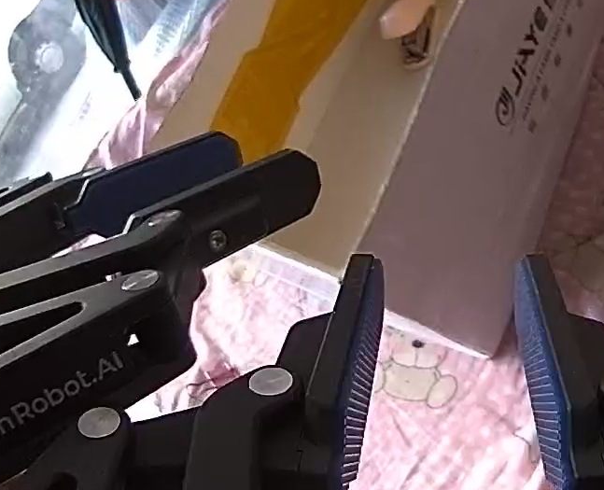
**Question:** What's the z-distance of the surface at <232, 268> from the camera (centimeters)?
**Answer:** Around 46.3 cm.

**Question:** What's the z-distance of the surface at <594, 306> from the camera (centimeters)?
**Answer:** Around 25.1 cm.

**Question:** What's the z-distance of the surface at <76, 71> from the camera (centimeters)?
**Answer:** Around 422.9 cm.

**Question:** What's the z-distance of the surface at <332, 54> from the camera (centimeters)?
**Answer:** Around 45.9 cm.

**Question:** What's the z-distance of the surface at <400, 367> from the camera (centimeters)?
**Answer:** Around 32.0 cm.

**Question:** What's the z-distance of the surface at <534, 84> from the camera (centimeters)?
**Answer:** Around 25.9 cm.

